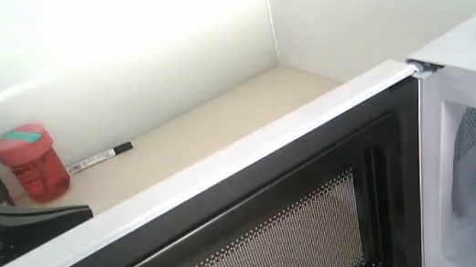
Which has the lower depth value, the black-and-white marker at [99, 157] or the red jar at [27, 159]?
The red jar, it seems.

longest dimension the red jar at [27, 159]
I'd guess 13.6 cm.

